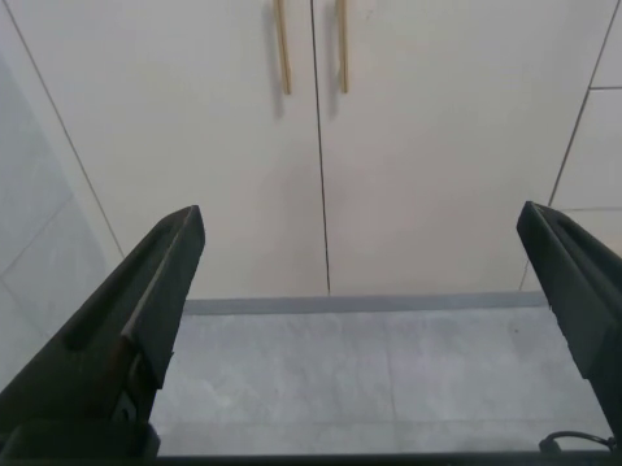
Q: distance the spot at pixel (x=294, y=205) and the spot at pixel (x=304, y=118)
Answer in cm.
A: 17.7 centimetres
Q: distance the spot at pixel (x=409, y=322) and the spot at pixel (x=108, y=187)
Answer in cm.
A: 73.2 centimetres
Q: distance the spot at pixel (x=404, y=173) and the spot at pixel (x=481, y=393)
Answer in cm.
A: 51.3 centimetres
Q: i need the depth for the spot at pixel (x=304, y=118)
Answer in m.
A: 0.666 metres
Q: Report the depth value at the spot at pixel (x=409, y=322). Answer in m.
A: 1.036 metres
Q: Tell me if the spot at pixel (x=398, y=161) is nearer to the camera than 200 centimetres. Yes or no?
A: yes
